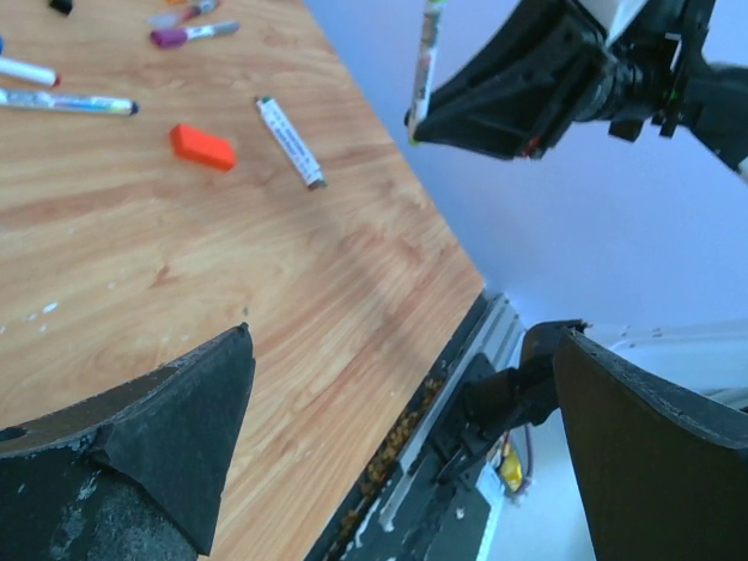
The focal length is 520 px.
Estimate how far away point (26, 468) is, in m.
0.059
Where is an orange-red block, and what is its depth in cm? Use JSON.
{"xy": [200, 147], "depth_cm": 41.6}
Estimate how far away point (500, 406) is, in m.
0.537
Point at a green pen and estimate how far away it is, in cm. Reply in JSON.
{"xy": [419, 117], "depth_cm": 33.9}
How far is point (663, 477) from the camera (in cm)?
8.6
